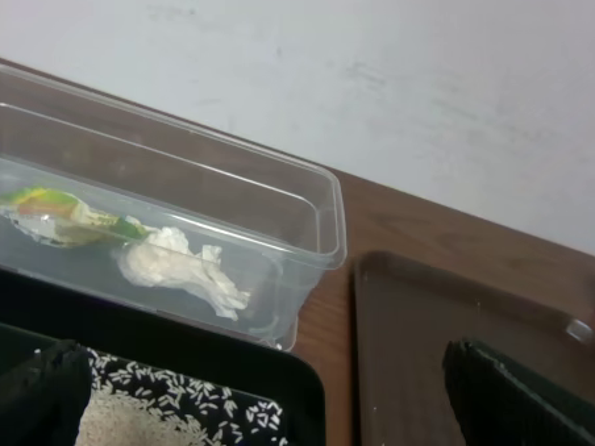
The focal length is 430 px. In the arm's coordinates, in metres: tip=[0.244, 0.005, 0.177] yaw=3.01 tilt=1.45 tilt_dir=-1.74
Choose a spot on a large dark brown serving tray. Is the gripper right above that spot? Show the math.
Large dark brown serving tray: pixel (424, 308)
Where the gripper would land: below the picture
Offset right in the picture ~ 0.226 m
Offset up in the picture ~ 0.239 m
Picture right, in the arm's axes = (cos(yaw), sin(yaw)) = (cos(3.01), sin(3.01)) = (-0.991, 0.131)
Picture up, in the arm's axes = (-sin(yaw), cos(yaw)) = (-0.131, -0.991)
Move = offset right * picture right + offset up * picture up = 0.226 * (-0.991, 0.131) + 0.239 * (-0.131, -0.991) = (-0.255, -0.207) m
New position = tip + move = (0.244, 0.005) + (-0.255, -0.207) = (-0.011, -0.202) m
Distance to move = sqrt((-0.255)**2 + (-0.207)**2) = 0.328 m
Lined up (within 0.02 m)? 0.328 >= 0.02, so no
